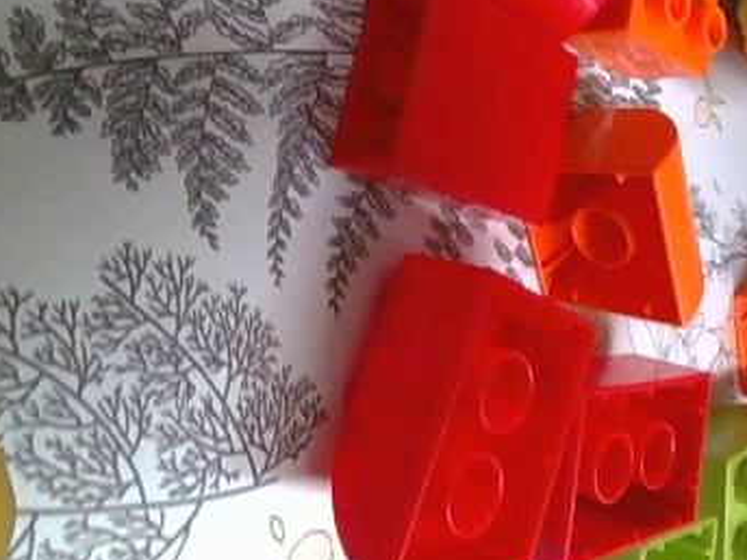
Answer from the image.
Suppose the orange lego located at (617, 242) and a cup placed at the exact middle of the image trade positions. Which way does the orange lego located at (617, 242) travel, left or right? left
Suppose a light puff of air blows the orange lego located at (617, 242) slightly toward the camera's right. Do the orange lego located at (617, 242) and the red lego located at (474, 363) end up further apart or closer together? further apart
If you read the image row by row starting at the top edge, which of the red lego located at (474, 363) or the orange lego located at (617, 242) comes up first? the orange lego
Sliding a ruler held flat across the picture from its top edge downward, which of the orange lego located at (617, 242) or the red lego located at (474, 363) does the ruler reach first? the orange lego
